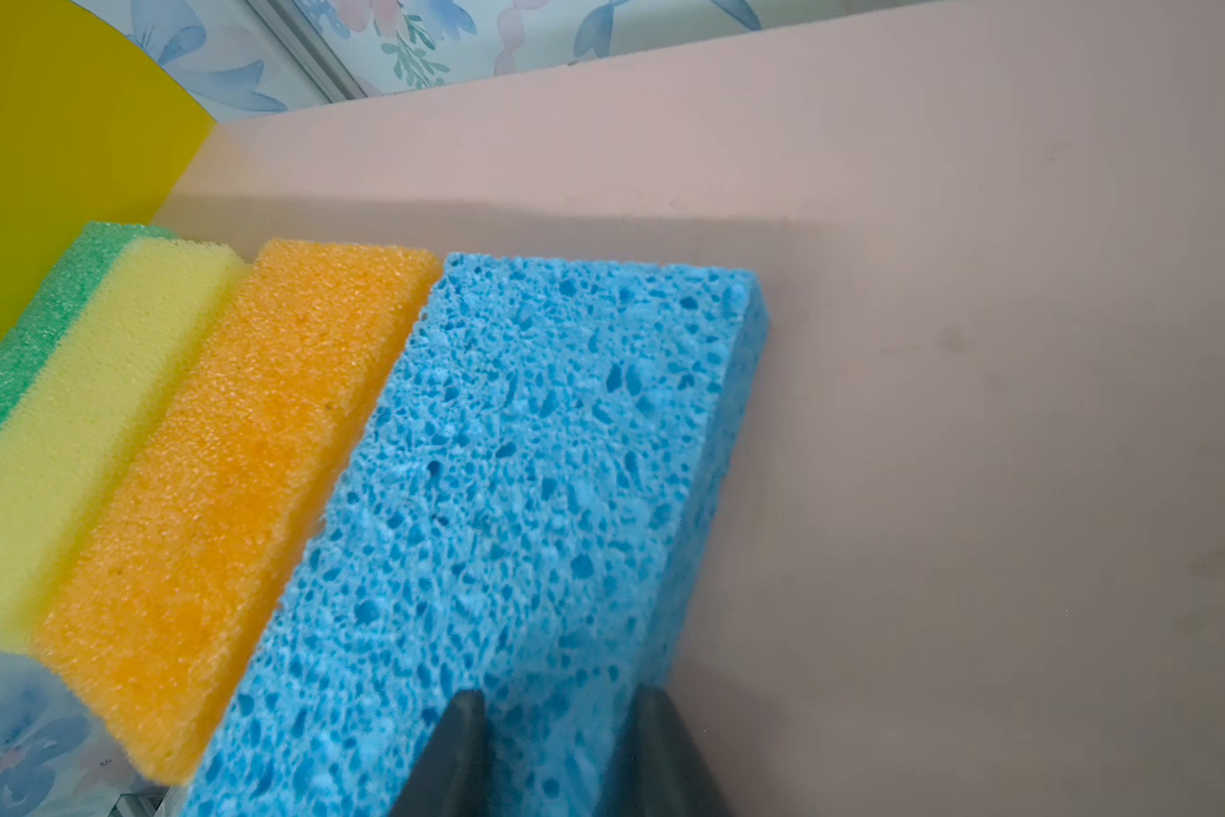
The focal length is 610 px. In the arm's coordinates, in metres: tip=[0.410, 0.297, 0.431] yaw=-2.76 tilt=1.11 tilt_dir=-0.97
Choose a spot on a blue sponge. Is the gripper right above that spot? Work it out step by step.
Blue sponge: at (500, 568)
Where the gripper would land: (552, 722)
Error right in the image ≈ -0.008 m
Error up in the image ≈ 0.023 m
Image right, in the arm's axes = (cos(yaw), sin(yaw)) = (cos(-2.76), sin(-2.76)) = (-0.928, -0.372)
Image up, in the arm's axes = (-sin(yaw), cos(yaw)) = (0.372, -0.928)
Move = error right · image right + error up · image up = -0.008 · (-0.928, -0.372) + 0.023 · (0.372, -0.928) = (0.016, -0.018) m
Goal = tip + move = (0.410, 0.297) + (0.016, -0.018) = (0.426, 0.279) m
Distance to move = √(0.016² + (-0.018)²) = 0.024 m
Lined up (within 0.02 m)? 0.024 ≥ 0.02, so no
